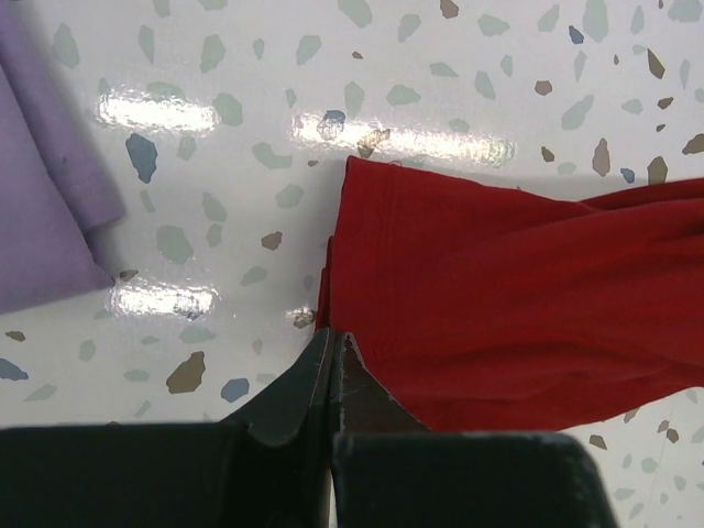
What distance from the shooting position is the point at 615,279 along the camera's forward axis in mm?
241

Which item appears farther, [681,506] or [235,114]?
[681,506]

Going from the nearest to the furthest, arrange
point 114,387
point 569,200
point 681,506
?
point 114,387 < point 569,200 < point 681,506

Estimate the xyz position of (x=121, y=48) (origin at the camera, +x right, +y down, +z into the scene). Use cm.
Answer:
(-10.4, -9.5, 18.5)

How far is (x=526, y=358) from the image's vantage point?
0.789 ft

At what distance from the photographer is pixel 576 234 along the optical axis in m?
0.23

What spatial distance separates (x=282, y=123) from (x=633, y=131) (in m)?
0.20

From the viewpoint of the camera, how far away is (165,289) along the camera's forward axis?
209 millimetres

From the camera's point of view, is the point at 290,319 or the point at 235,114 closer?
the point at 235,114

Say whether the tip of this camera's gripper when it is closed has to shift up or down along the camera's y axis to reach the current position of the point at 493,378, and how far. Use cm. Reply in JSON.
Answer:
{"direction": "down", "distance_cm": 3.8}

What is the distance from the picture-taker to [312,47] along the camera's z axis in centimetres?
20.1

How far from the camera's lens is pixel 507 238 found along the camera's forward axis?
23.0 centimetres

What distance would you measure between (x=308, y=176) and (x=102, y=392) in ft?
0.49

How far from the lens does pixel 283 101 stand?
0.20 m

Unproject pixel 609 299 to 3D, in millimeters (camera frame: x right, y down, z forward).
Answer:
(142, 18, 240)

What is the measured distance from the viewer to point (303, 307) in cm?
22.5

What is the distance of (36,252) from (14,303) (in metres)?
0.03

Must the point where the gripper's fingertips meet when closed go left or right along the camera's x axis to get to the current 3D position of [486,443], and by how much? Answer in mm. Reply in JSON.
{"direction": "right", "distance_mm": 18}

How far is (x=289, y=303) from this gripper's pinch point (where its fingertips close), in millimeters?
80

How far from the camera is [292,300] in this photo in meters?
0.22

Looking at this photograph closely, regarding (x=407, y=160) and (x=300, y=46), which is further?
(x=407, y=160)

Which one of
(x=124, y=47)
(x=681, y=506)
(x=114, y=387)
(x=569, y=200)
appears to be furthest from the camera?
(x=681, y=506)

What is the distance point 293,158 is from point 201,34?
6.7 cm

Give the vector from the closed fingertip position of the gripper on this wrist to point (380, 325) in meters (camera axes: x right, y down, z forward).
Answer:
(0.019, 0.005, 0.075)

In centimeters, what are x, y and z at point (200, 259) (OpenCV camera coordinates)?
(-7.8, -0.4, 20.9)

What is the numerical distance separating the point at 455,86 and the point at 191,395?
21.0cm

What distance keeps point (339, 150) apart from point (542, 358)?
0.16 meters
